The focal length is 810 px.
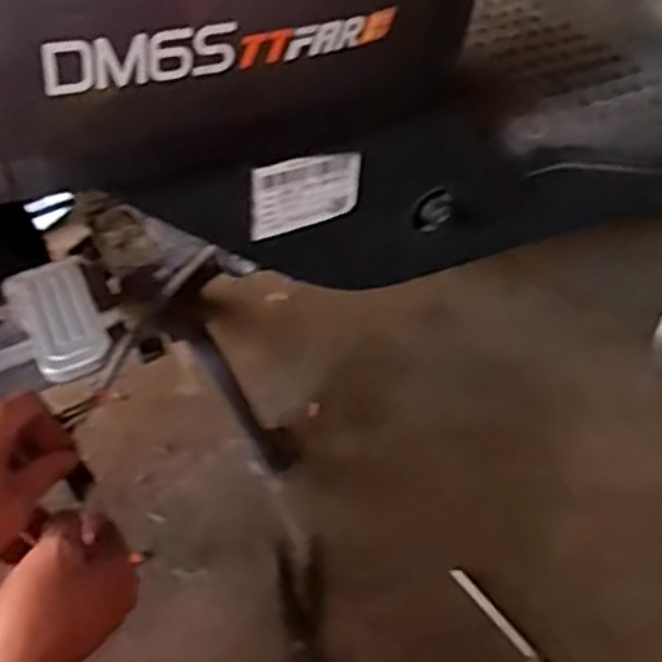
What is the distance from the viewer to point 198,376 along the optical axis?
89.9cm

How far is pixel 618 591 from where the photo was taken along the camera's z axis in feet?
2.38

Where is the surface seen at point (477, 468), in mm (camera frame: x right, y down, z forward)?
(146, 136, 814)

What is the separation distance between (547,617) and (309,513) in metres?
0.23

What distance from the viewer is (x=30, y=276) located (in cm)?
51.8

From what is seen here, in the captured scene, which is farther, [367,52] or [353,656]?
[353,656]

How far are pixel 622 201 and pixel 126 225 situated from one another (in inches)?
17.67

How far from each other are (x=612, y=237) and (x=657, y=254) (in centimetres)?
5.6

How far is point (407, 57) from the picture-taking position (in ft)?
1.68

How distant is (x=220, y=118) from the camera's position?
1.485 feet

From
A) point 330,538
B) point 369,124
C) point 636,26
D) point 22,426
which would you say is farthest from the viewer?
point 636,26

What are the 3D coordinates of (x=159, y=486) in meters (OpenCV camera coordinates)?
(-0.165, 0.149, 0.794)

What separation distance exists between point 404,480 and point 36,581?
0.45m

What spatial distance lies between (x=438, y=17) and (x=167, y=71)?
0.20 metres

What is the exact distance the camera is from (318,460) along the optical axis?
0.82m

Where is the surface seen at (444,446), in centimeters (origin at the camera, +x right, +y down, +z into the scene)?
(11.5, 11.7, 83.2)

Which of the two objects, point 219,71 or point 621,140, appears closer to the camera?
point 219,71

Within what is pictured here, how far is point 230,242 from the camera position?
1.839ft

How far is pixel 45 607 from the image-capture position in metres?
0.41

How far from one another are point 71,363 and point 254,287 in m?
0.51

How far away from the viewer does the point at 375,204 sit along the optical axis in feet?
2.00

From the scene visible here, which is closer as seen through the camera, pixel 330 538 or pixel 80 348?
pixel 80 348

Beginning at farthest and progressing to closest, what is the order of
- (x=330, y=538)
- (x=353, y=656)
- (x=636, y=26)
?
(x=636, y=26) → (x=330, y=538) → (x=353, y=656)
